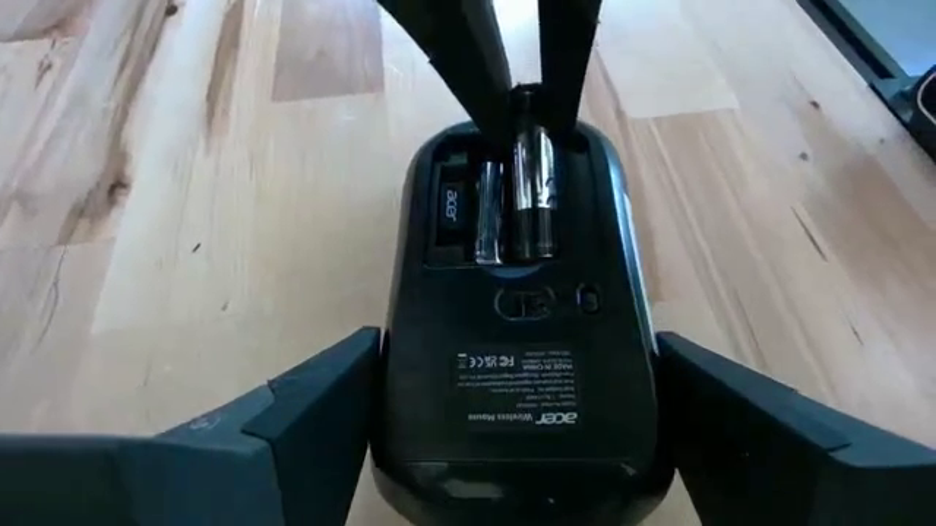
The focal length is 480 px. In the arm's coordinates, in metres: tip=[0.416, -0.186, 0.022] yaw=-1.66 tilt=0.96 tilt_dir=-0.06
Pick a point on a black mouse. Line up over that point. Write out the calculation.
Black mouse: pixel (515, 364)
Where the gripper would land: (515, 350)
Error right in the picture ≈ -0.001 m
Error up in the picture ≈ -0.011 m
Picture right, in the arm's axes = (cos(yaw), sin(yaw)) = (cos(-1.66), sin(-1.66)) = (-0.089, -0.996)
Picture up, in the arm's axes = (-sin(yaw), cos(yaw)) = (0.996, -0.089)
Move = error right × picture right + error up × picture up = -0.001 × (-0.089, -0.996) + (-0.011) × (0.996, -0.089) = (-0.011, 0.002) m
Target = tip + move = (0.416, -0.186) + (-0.011, 0.002) = (0.405, -0.184) m
Length of the move = √((-0.011)² + 0.002²) = 0.011 m
Already lined up (within 0.02 m)? 0.011 < 0.02, so yes
